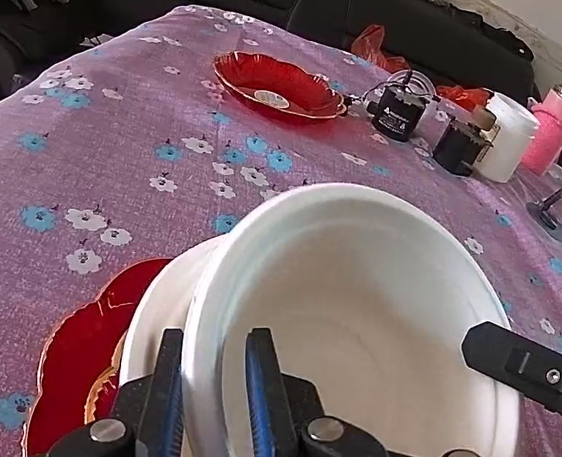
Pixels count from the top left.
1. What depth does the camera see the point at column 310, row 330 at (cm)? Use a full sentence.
The distance from the camera to the point at column 310, row 330 is 16 cm.
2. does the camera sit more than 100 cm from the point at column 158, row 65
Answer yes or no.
no
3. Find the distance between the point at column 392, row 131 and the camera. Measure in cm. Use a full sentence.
The estimated depth of the point at column 392, row 131 from the camera is 57 cm.
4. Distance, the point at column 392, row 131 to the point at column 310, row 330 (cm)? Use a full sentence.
Between the point at column 392, row 131 and the point at column 310, row 330, the distance is 46 cm.
